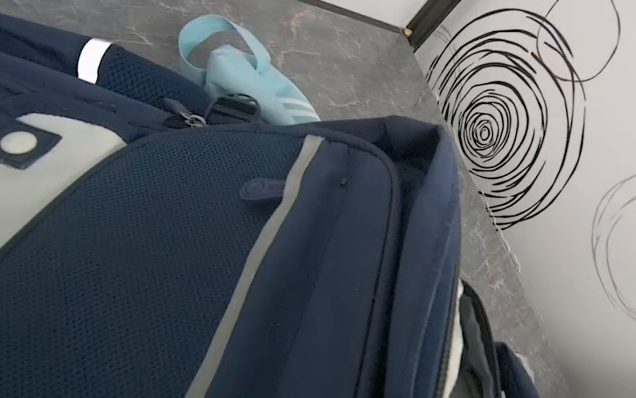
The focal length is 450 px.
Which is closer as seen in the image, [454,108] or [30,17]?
[30,17]

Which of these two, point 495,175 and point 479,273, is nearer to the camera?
point 479,273

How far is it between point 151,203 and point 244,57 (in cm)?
23.1

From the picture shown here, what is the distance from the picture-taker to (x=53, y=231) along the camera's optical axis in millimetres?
198

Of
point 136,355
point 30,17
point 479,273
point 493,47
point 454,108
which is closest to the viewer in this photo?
point 136,355

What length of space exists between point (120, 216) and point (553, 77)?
0.59 m

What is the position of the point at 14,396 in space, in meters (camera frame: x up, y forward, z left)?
(-0.058, 0.165, 0.092)

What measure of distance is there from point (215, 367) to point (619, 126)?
57.2 cm

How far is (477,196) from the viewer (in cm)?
61.6

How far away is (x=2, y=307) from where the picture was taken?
0.18 meters

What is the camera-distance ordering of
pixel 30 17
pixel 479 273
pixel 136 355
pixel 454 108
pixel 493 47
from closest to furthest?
1. pixel 136 355
2. pixel 30 17
3. pixel 479 273
4. pixel 493 47
5. pixel 454 108

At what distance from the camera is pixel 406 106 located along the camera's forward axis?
627 mm

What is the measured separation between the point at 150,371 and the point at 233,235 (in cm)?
5.1

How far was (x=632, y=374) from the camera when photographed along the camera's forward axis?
50.3 centimetres

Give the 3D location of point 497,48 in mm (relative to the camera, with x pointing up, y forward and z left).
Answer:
(222, 658, -283)

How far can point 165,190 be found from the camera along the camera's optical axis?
0.20 meters

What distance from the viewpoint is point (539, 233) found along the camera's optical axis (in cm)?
60.8

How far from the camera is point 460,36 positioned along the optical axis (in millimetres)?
716

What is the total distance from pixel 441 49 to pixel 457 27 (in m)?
0.04

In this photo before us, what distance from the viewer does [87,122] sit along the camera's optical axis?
0.838ft

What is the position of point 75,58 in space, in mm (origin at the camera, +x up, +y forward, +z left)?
(80, 314, 141)
